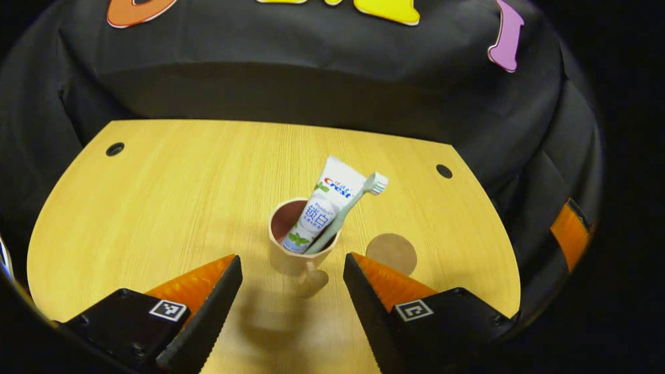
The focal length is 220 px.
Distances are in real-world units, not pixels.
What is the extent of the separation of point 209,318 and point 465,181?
59.7 centimetres

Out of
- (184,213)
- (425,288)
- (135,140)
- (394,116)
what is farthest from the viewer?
(394,116)

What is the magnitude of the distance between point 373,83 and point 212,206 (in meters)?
0.414

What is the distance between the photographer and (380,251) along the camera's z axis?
299mm

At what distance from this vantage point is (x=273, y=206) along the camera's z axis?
1.021 ft

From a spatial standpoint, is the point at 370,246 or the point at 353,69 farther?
the point at 353,69

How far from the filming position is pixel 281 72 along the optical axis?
0.353m

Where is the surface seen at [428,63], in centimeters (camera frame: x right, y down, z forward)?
(23.5, -30.6, 36.8)

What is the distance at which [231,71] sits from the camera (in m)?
0.327

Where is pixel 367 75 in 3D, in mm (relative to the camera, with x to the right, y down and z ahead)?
(84, -261, 387)

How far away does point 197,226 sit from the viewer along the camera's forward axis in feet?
0.822

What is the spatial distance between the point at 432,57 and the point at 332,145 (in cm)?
34.1

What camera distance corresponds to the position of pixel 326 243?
0.203m

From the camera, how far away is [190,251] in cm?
22.3

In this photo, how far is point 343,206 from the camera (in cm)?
17.9

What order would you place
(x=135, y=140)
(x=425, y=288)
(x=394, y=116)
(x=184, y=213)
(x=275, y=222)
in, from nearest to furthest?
(x=425, y=288)
(x=275, y=222)
(x=184, y=213)
(x=135, y=140)
(x=394, y=116)

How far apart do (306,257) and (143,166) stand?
363 millimetres

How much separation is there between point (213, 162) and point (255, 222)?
158mm

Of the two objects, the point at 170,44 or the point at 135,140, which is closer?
the point at 170,44

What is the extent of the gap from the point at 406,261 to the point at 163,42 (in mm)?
647

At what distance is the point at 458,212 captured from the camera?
15.85 inches

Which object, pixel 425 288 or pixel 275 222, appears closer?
pixel 425 288

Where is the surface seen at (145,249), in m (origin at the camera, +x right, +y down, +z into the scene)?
(-0.250, 0.106, 0.195)
